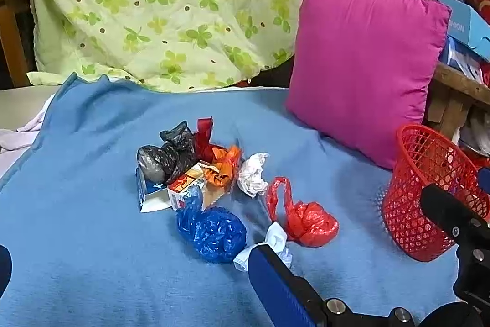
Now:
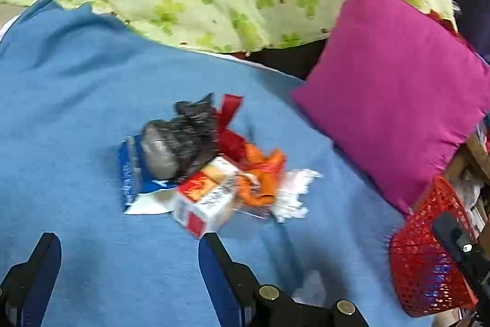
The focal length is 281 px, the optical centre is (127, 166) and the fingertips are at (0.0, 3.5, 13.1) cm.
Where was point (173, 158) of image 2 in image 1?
[158, 166]
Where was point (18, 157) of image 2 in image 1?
[69, 191]
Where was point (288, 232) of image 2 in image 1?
[261, 204]
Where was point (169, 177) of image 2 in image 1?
[162, 181]
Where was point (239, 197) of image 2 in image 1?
[209, 184]
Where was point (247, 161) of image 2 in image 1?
[215, 159]
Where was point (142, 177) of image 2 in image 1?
[146, 185]
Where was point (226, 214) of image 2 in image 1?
[207, 198]
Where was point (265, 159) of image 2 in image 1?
[226, 153]
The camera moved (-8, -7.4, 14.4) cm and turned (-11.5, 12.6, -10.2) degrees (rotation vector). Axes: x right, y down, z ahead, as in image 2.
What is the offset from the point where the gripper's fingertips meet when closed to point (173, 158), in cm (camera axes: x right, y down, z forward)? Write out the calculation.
Same point in image 1: (158, 166)
Lens distortion: small
Corrected for the turn = (158, 166) rotated by (11.5, -12.6, 10.2) degrees = (101, 109)
Shift in x = 101 - 173 = -72 px
Pixels from centre = 101 - 127 = -26 px
Depth = (focal length × move right - pixels from centre × move ahead) / shift = (281 × (-8) - (-26) × 14.4) / (-72) = (-2248 - (-374.4)) / (-72) = -1873.6 / (-72) = 26.0 cm
Right of the camera = (x - centre x) × depth / focal length = (173 - 127) × 26.0 / 281 = 4.3 cm
Down from the camera = (y - centre y) × depth / focal length = (158 - 166) × 26.0 / 281 = -0.7 cm
Offset = (right, down, depth) - fingertips = (4.3, -0.7, 26.0) - (0.0, 3.5, 13.1) = (4.3, -4.2, 12.9) cm
Between the fingers? no
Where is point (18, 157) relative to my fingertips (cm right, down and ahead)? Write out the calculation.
Same point in image 1: (69, 191)
Lens distortion: small
Corrected for the turn = (69, 191) rotated by (11.5, -12.6, 10.2) degrees = (1, 117)
Shift in y = 117 - 157 = -40 px
Pixels from centre = 117 - 166 = -49 px
Depth = (focal length × move down - pixels from centre × move ahead) / shift = (281 × (-7.4) - (-49) × 14.4) / (-40) = (-2079.4 - (-705.6)) / (-40) = -1373.8 / (-40) = 34.3 cm
Right of the camera ≈ -14.0 cm
Down from the camera ≈ -1.1 cm
Offset = (right, down, depth) - fingertips = (-14.0, -1.1, 34.3) - (0.0, 3.5, 13.1) = (-14.0, -4.6, 21.2) cm
Between the fingers? no
